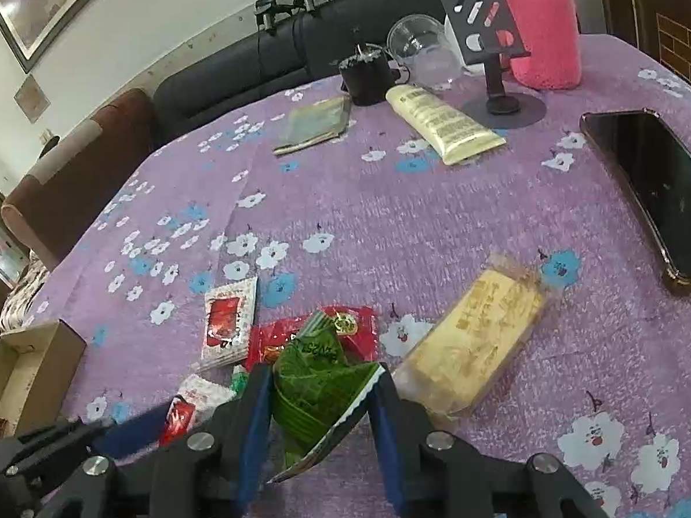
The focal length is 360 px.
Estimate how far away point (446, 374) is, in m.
0.134
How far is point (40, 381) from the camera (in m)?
0.223
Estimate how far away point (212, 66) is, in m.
1.266
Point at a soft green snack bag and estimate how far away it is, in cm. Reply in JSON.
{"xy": [323, 390], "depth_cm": 11.2}
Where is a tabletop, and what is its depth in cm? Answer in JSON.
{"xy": [439, 235], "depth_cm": 19.6}
